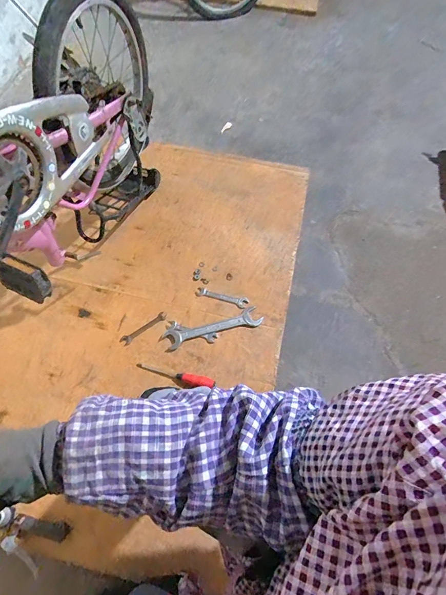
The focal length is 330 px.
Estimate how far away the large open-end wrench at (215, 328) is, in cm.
93.9
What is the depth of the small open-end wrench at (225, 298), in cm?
97.6
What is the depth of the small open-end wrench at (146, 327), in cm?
93.7
